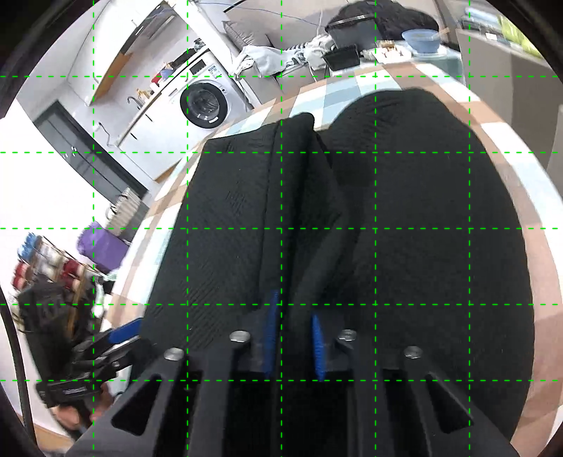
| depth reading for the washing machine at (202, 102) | 151.0 cm |
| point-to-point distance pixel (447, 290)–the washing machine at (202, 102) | 211.2 cm |
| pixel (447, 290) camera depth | 8.4 cm |
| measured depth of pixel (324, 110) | 28.0 cm |
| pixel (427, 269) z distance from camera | 9.5 cm |
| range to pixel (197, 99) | 147.5 cm |
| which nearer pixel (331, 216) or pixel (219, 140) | pixel (331, 216) |
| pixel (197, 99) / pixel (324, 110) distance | 184.7 cm |
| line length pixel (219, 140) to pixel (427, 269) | 25.9 cm |
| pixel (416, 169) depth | 12.0 cm |
